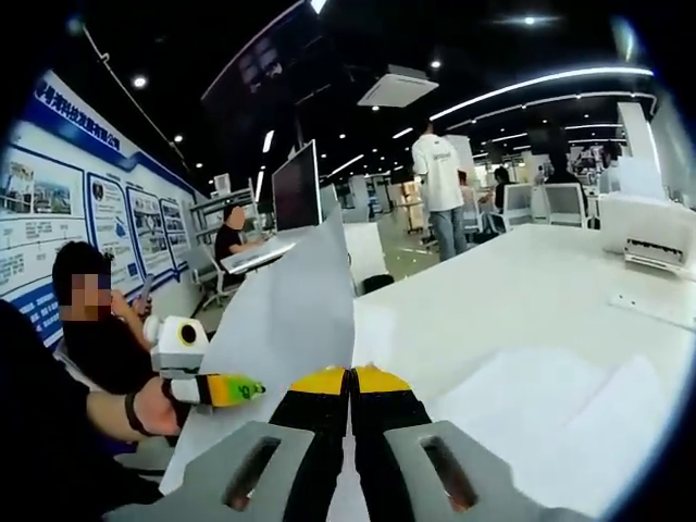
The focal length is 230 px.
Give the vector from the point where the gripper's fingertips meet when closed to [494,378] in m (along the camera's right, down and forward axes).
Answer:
(0.144, 0.067, 0.058)

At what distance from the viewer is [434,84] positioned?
7.426ft

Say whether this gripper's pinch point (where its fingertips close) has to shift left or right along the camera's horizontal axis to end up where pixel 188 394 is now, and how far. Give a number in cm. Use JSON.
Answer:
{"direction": "left", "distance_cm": 15.8}

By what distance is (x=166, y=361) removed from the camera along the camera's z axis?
0.578ft

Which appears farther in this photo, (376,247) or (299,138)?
(376,247)

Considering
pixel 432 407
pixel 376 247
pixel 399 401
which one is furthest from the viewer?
pixel 376 247

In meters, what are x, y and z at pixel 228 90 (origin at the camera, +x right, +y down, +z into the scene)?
(-0.419, -0.609, 0.547)

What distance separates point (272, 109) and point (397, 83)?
267.5 cm

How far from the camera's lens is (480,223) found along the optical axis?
8.192 ft

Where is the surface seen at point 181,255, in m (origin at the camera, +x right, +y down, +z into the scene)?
(-2.678, -0.150, 2.957)

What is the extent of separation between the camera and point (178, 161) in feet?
10.47

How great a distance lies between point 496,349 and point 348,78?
62.2 centimetres

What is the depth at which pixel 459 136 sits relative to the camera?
4.79 meters

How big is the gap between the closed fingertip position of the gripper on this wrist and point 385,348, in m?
0.19

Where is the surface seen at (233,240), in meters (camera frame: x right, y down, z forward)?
(-1.171, -0.239, 2.116)

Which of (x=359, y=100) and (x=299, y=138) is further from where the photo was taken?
(x=359, y=100)

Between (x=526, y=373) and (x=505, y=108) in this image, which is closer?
(x=526, y=373)

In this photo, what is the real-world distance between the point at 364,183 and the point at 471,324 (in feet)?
16.55

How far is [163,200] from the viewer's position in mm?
2517

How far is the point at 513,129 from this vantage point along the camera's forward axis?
4.09m

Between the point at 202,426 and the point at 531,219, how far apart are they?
9.956 feet

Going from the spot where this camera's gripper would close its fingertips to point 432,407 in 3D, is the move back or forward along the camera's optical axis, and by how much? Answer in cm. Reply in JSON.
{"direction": "forward", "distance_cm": 5.4}

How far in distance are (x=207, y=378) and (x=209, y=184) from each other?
6195mm

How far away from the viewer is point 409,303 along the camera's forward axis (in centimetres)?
41.3

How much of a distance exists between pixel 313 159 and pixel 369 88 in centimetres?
295.1

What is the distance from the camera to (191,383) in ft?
0.50

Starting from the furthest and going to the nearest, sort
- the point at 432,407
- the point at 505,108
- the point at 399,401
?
1. the point at 505,108
2. the point at 432,407
3. the point at 399,401
